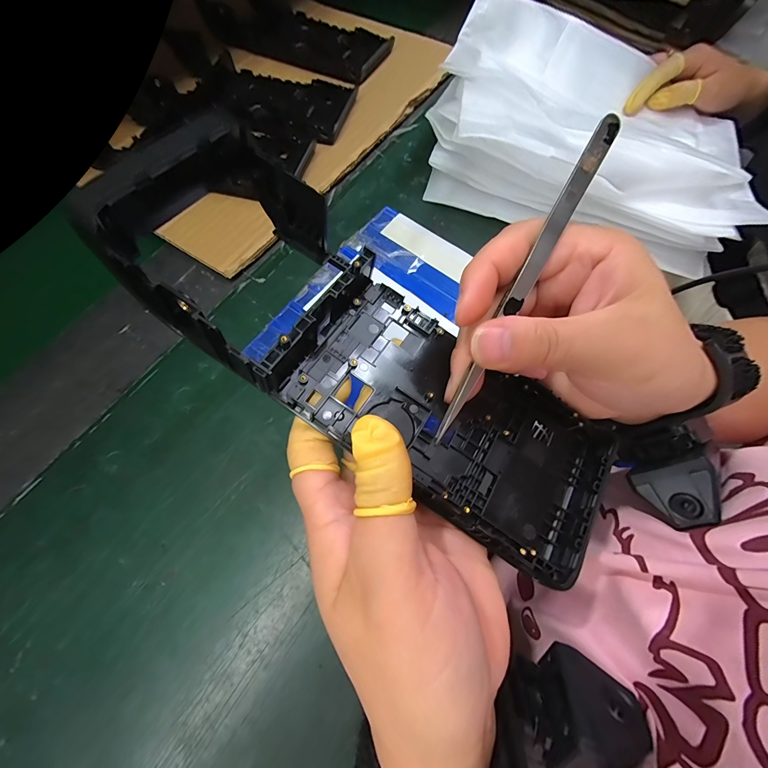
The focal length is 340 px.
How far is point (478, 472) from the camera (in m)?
0.122
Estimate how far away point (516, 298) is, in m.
0.129
